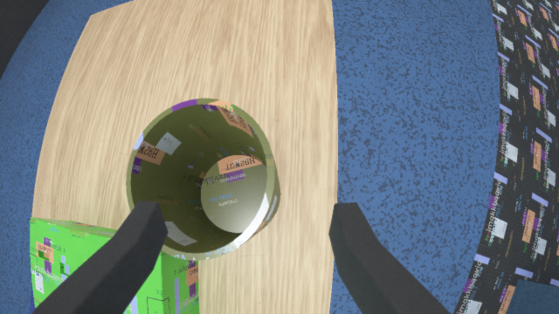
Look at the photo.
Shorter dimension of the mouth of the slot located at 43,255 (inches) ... 0.3
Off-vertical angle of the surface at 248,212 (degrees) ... 90
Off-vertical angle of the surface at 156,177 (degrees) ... 3
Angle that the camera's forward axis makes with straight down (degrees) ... 15
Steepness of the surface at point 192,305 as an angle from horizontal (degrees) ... 90
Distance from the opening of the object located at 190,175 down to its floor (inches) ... 3.7
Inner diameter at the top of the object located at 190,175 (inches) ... 3.2
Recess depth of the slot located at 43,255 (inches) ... 0.3
